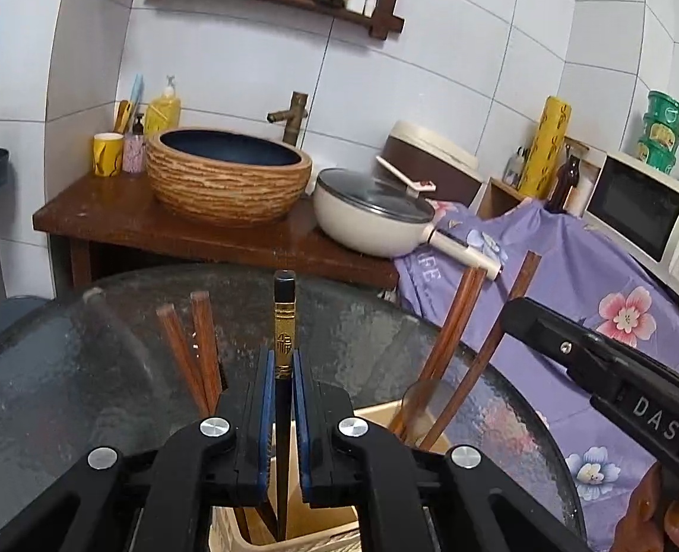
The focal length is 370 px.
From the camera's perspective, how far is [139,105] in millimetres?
875

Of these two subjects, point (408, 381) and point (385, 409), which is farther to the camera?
point (408, 381)

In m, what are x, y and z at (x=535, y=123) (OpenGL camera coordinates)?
(0.768, 0.559, -1.158)

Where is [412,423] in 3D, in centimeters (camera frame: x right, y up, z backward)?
(4.9, -9.5, -22.0)

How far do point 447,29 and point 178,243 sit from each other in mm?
1028

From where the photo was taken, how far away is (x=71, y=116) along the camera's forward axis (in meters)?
0.61

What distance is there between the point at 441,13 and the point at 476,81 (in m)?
0.26

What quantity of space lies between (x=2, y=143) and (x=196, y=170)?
0.48 meters

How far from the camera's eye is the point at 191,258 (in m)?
0.67

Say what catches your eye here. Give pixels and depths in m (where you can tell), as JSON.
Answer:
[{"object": "white pot", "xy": [376, 214], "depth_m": 0.721}, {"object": "gold band", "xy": [285, 321]}, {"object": "woven basin", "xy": [227, 175], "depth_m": 0.635}, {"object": "round glass table", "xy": [49, 398]}, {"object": "purple floral cloth", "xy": [583, 279], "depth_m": 0.792}, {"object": "microwave", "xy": [654, 214]}]

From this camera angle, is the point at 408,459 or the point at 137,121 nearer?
the point at 408,459

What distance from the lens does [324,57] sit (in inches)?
36.68

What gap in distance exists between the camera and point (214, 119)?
37.75 inches

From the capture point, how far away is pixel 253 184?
66.7 cm

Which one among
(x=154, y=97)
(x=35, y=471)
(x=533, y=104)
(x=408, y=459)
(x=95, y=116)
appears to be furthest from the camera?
(x=533, y=104)

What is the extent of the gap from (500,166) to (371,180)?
2.122ft

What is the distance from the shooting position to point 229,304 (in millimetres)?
526

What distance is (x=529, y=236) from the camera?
38.48 inches
